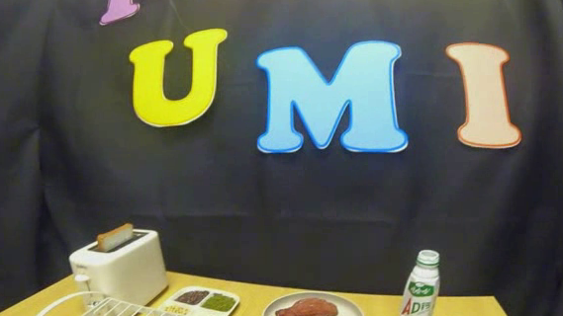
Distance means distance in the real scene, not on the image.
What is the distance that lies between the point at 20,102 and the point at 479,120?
1.332 m

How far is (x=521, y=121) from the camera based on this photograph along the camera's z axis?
2.042 ft

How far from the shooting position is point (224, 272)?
801mm

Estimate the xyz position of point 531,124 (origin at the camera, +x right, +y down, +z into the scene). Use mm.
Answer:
(598, -133, 615)

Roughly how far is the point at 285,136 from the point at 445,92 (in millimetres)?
398

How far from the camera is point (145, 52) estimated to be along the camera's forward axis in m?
0.854

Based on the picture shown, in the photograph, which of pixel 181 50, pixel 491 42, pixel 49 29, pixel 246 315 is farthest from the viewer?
pixel 49 29

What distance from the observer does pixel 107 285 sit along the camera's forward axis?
1.698 ft

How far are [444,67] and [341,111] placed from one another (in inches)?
11.13

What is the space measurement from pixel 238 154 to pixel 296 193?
6.99 inches

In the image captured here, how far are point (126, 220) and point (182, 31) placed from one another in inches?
25.70

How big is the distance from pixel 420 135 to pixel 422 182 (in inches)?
4.76

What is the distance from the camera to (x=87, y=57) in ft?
2.983

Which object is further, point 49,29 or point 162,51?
point 49,29

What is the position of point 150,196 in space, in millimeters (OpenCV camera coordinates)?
(-363, 109, 847)

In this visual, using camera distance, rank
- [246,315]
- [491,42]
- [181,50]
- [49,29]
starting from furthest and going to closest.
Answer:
1. [49,29]
2. [181,50]
3. [491,42]
4. [246,315]

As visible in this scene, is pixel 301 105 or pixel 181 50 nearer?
pixel 301 105

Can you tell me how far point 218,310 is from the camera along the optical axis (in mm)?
586

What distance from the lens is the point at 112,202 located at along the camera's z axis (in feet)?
2.868

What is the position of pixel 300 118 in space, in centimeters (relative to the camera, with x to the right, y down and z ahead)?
(4.3, -10.9, 75.7)

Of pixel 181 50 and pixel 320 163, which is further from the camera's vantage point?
pixel 181 50

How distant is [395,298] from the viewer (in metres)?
0.661

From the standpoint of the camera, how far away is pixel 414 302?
1.512 ft
